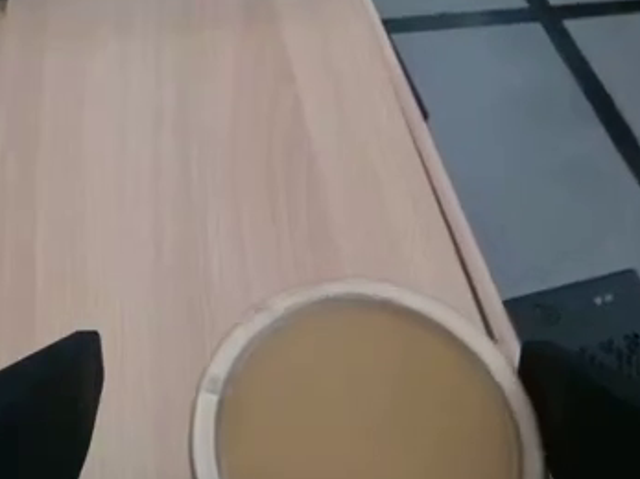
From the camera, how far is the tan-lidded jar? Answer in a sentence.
Looking through the camera, the tan-lidded jar is about 10.2 cm away.
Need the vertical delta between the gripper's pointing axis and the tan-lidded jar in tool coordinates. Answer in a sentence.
From the hand camera's perspective, the tan-lidded jar is offset from the gripper centerline by 0.8 cm down.
